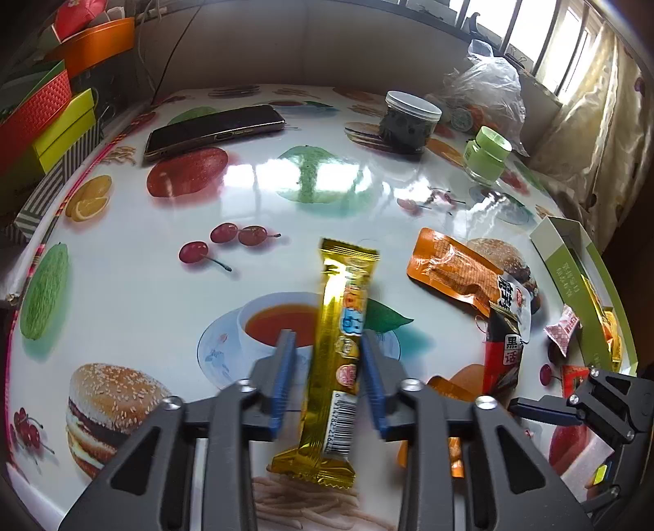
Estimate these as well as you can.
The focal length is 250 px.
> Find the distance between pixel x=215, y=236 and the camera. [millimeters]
The depth is 158 mm.
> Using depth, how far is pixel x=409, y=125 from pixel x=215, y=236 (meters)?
approx 0.241 m
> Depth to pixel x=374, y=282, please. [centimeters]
I'd say 15.6 cm.
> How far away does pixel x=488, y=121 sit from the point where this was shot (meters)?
It's about 0.343 m away.
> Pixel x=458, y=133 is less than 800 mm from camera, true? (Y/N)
Y
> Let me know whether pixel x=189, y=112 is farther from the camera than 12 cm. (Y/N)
Y
